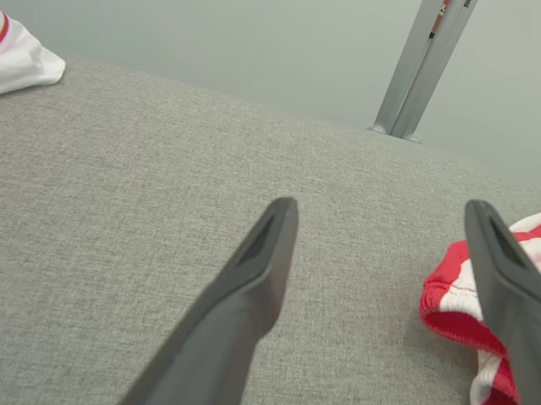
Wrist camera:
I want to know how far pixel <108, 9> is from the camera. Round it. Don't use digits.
Sixty-four centimetres
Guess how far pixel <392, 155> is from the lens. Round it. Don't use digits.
Thirty-five centimetres
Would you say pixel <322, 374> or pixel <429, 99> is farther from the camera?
Pixel <429, 99>
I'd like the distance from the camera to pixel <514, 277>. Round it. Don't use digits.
Seven centimetres
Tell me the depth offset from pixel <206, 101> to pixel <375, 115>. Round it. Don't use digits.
Thirty-three centimetres
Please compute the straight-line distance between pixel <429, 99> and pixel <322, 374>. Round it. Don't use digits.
Fifty-nine centimetres
